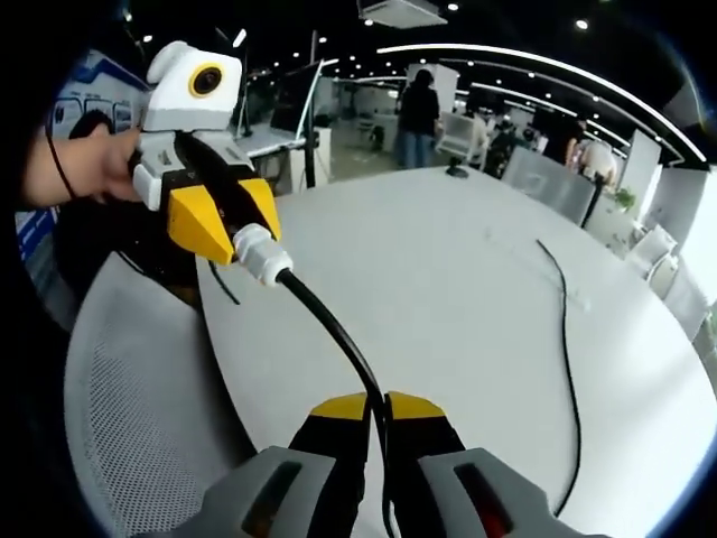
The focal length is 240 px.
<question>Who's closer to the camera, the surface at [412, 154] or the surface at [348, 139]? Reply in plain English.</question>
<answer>Comparing how far the surface at [412, 154] and the surface at [348, 139] are from the camera, the nearer is the surface at [412, 154].</answer>
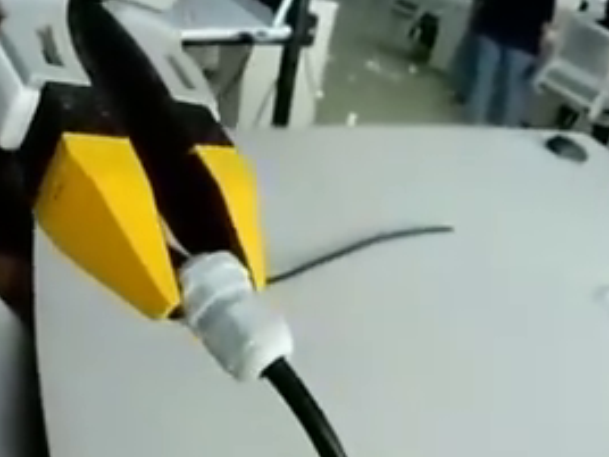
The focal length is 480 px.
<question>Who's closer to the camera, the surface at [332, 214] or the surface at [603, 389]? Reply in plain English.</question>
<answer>Comparing how far the surface at [332, 214] and the surface at [603, 389] are from the camera, the nearer is the surface at [603, 389].</answer>
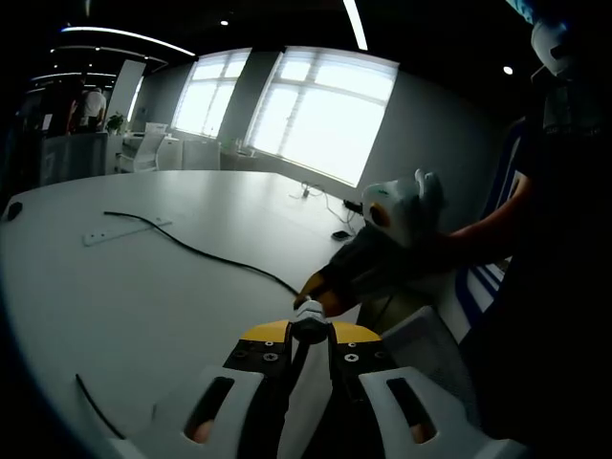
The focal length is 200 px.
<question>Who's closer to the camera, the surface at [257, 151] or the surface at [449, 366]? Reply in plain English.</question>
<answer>Comparing how far the surface at [257, 151] and the surface at [449, 366] are from the camera, the nearer is the surface at [449, 366].</answer>
